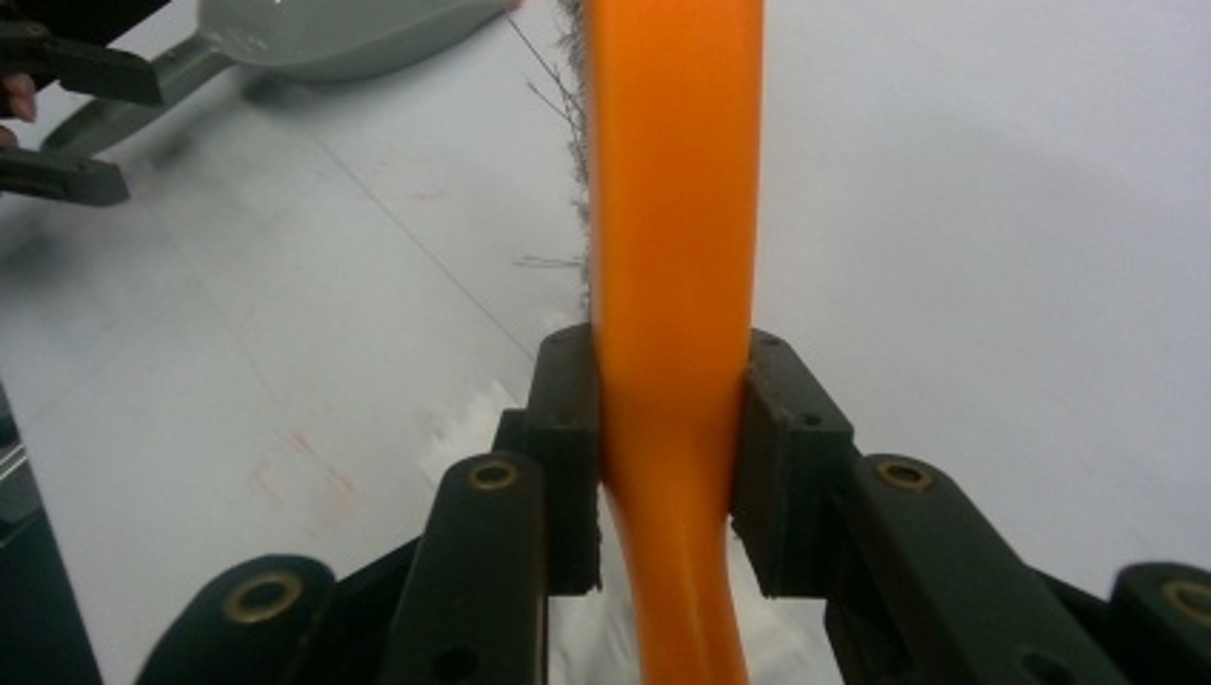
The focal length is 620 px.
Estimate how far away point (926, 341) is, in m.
0.212
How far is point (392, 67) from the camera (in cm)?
33.9
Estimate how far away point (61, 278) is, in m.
0.336
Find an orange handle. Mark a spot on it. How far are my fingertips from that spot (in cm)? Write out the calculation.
Where the fingertips would meet: pixel (653, 378), depth ≈ 11.2 cm
Orange handle: pixel (675, 49), depth ≈ 7.8 cm
Ahead = object depth - fingertip depth = 7.8 - 11.2 = -3.4 cm
Right of the fingertips ≈ 0.0 cm
Down from the fingertips ≈ -4.3 cm
Straight-line distance = √(ahead² + right² + down²) = √((-3.4)² + 0.0² + (-4.3)²) = 5.5 cm
